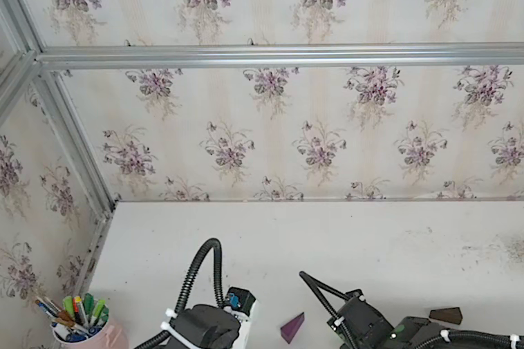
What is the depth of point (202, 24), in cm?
94.2
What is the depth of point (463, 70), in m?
1.03
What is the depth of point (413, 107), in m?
1.09
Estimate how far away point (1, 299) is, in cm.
88.5
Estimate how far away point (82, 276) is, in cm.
113.6
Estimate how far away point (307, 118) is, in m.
1.10
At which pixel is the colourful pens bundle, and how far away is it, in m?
(81, 318), 0.899 m
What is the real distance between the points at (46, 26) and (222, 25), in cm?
31.8
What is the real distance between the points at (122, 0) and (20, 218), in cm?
43.9
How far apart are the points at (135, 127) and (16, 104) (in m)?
0.27
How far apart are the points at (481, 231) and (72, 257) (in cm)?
92.6
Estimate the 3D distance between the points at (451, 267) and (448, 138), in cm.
29.6
